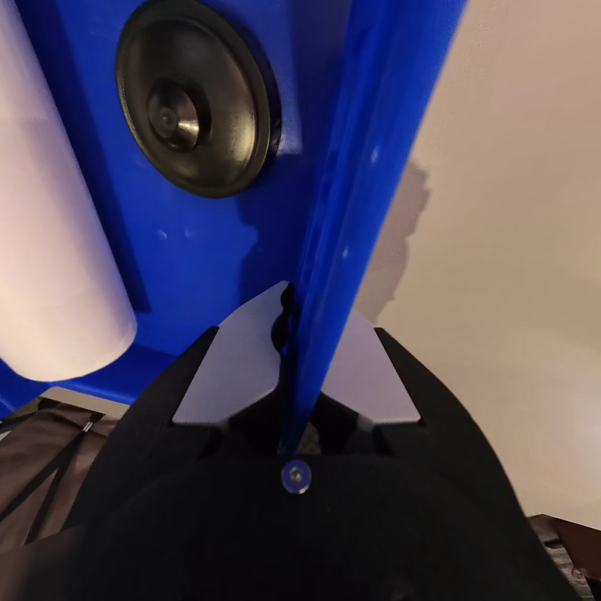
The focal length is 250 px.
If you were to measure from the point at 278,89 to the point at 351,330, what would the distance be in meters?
0.104

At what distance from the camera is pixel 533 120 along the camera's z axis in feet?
0.328

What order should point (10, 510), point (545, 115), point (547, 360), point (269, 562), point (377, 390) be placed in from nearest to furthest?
point (269, 562)
point (377, 390)
point (545, 115)
point (547, 360)
point (10, 510)

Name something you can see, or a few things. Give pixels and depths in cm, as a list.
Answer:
- white bottle (48, 227): 11.9 cm
- pale tabletop (504, 260): 13.6 cm
- black lid (195, 97): 9.5 cm

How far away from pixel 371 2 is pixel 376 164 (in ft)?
0.149

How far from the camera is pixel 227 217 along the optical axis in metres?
0.144

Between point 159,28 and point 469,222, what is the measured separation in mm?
152

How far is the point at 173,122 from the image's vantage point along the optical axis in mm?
98

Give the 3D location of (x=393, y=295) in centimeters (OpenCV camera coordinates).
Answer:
(6.0, -0.3, 16.3)

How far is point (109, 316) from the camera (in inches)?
6.33

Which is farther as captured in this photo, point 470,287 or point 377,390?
point 470,287

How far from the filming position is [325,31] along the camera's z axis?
0.093m

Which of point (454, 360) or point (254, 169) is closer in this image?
point (254, 169)

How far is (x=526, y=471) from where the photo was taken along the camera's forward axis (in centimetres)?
27.1

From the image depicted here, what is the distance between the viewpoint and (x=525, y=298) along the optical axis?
0.148m

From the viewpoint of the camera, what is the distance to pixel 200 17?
0.285 ft

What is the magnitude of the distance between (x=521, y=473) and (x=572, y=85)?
0.354 meters

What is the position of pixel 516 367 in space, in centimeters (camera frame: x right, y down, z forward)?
(15.6, 4.8, 18.2)
